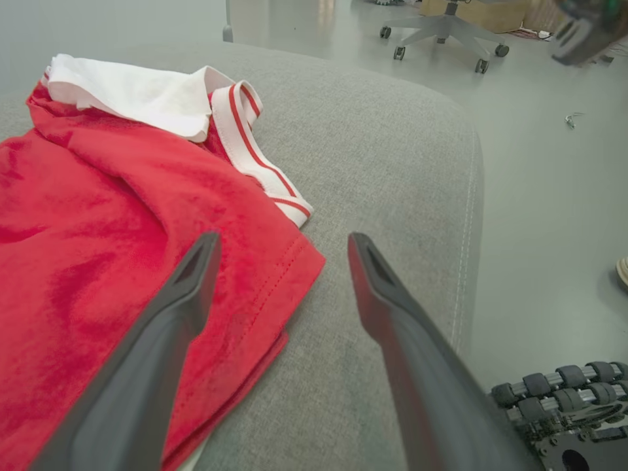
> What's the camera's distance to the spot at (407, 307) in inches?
3.2 inches
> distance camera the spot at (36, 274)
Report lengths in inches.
5.2 inches
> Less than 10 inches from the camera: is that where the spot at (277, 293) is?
yep
